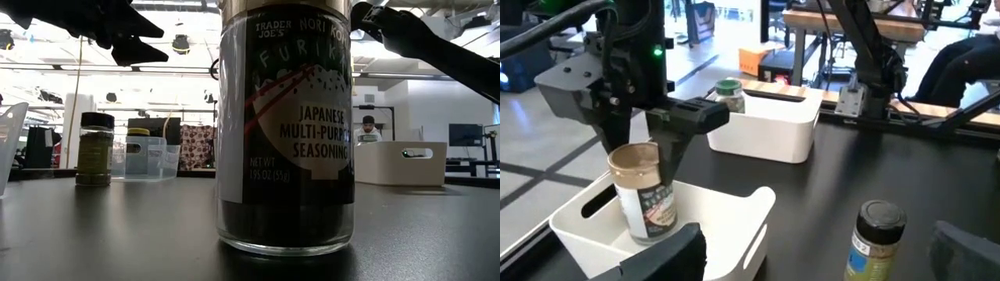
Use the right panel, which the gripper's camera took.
How far is the tan-topped spice jar at (646,196) from where the fingertips are in millimetres?
285 millimeters

